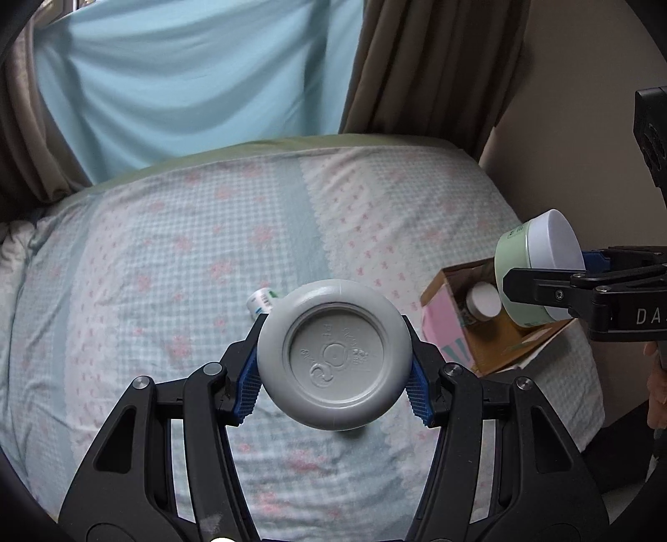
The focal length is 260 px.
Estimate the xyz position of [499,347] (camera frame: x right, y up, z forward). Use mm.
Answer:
(311, -172, 389)

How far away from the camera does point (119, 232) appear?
454 mm

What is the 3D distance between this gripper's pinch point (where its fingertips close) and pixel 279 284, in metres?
0.321

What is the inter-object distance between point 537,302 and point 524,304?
0.024m

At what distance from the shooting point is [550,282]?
0.297 ft

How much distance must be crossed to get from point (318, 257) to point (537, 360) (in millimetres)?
501

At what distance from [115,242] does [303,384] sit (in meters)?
0.620

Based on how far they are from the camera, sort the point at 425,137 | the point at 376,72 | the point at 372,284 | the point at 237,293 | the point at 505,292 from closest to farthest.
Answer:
1. the point at 505,292
2. the point at 237,293
3. the point at 372,284
4. the point at 376,72
5. the point at 425,137

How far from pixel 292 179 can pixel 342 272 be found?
272mm

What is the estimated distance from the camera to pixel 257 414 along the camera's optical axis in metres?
0.309

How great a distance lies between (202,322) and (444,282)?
38.8 centimetres

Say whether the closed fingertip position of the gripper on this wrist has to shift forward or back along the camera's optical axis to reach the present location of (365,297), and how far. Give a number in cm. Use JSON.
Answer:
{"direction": "back", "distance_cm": 4.6}

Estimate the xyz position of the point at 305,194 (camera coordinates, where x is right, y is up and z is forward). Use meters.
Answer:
(-0.064, 0.139, 0.564)

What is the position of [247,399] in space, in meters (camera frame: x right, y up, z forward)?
(-0.029, -0.048, 0.073)

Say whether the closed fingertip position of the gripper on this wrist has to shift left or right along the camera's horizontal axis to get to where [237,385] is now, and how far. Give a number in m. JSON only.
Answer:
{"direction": "left", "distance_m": 0.030}

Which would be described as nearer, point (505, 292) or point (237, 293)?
point (505, 292)

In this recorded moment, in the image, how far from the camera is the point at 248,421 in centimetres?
30.1

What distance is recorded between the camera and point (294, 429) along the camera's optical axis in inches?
11.93

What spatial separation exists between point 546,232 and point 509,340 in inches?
16.17

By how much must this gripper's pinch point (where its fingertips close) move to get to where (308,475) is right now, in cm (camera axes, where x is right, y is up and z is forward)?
(-3.6, -27.3, 13.0)

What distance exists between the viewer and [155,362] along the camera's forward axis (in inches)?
12.78

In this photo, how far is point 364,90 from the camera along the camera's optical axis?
66.6cm

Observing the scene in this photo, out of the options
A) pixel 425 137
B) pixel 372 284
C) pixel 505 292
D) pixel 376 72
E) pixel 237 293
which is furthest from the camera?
pixel 425 137

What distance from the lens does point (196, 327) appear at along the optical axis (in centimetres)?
37.2

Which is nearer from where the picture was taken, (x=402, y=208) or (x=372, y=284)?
(x=372, y=284)

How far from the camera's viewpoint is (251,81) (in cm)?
69.7
